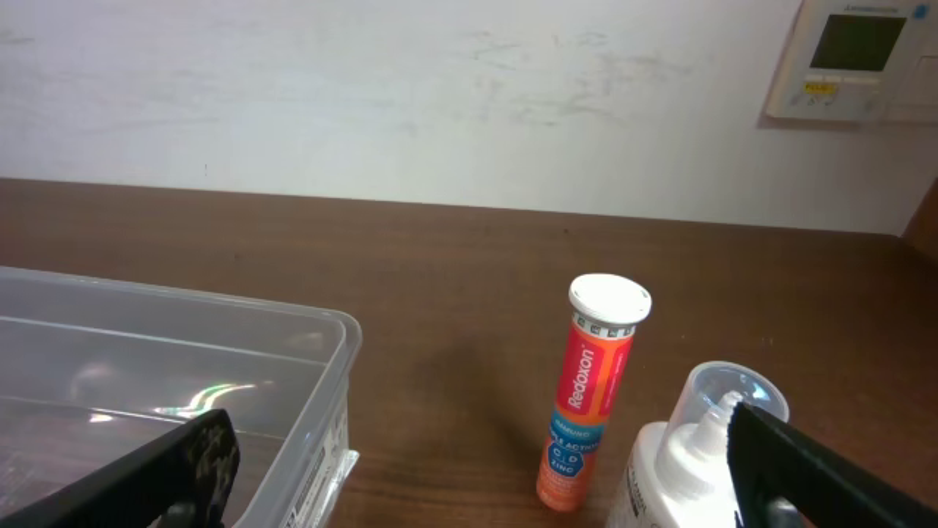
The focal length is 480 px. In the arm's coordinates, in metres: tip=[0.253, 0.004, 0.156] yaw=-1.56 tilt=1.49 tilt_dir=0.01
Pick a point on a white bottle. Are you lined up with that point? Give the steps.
White bottle: at (676, 493)
Spot straight below the gripper: below the image
Gap right in the image ≈ 0.076 m
Gap up in the image ≈ 0.039 m
Image right, in the arm's axes = (cos(yaw), sin(yaw)) = (cos(-1.56), sin(-1.56)) = (0.011, -1.000)
Image up, in the arm's axes = (-sin(yaw), cos(yaw)) = (1.000, 0.011)
Move = gap right × image right + gap up × image up = 0.076 × (0.011, -1.000) + 0.039 × (1.000, 0.011) = (0.040, -0.076) m
Goal = tip + move = (0.253, 0.004) + (0.040, -0.076) = (0.293, -0.072) m
Distance to move = √(0.040² + (-0.076)²) = 0.086 m
Lined up (within 0.02 m)? 0.086 ≥ 0.02, so no
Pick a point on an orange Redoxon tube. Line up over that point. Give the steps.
Orange Redoxon tube: at (610, 301)
Spot straight below the gripper: below the image
Gap right in the image ≈ 0.061 m
Gap up in the image ≈ 0.098 m
Image right, in the arm's axes = (cos(yaw), sin(yaw)) = (cos(-1.56), sin(-1.56)) = (0.011, -1.000)
Image up, in the arm's axes = (-sin(yaw), cos(yaw)) = (1.000, 0.011)
Move = gap right × image right + gap up × image up = 0.061 × (0.011, -1.000) + 0.098 × (1.000, 0.011) = (0.099, -0.060) m
Goal = tip + move = (0.253, 0.004) + (0.099, -0.060) = (0.352, -0.056) m
Distance to move = √(0.099² + (-0.060)²) = 0.116 m
Lined up already (within 0.02 m)? 0.116 ≥ 0.02, so no
